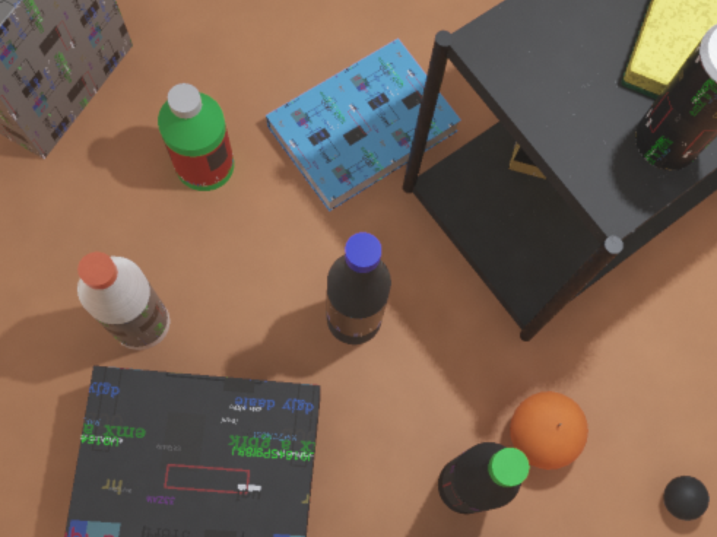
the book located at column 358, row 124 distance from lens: 39.2 inches
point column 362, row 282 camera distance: 30.5 inches
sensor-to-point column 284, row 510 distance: 32.7 inches
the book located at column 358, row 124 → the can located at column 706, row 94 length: 18.9 inches
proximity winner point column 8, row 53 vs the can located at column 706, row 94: the can located at column 706, row 94
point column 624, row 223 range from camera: 26.4 inches
